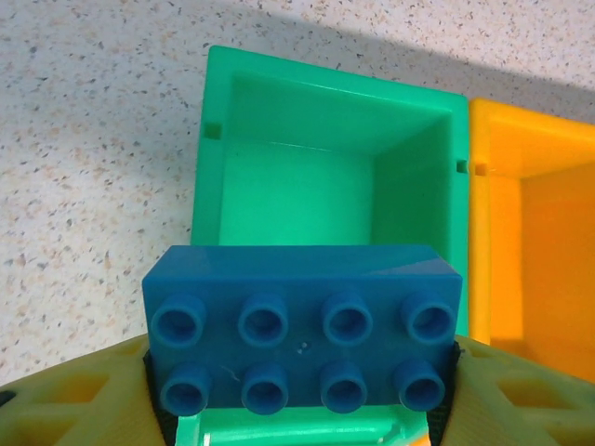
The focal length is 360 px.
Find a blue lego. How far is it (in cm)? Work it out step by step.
Pixel: (261, 329)
Edge pixels: (149, 331), (454, 329)
Size in the image = sqrt((454 - 149)**2 + (331 - 329)**2) = 305 px
True size ~ 6.3 cm
Depth = focal length * true size / size in the image = 360 * 6.3 / 305 = 7.4 cm
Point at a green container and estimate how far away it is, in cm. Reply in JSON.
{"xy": [317, 155], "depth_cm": 22.8}
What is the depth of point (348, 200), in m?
0.230
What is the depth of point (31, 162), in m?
0.190
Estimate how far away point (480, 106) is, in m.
0.171
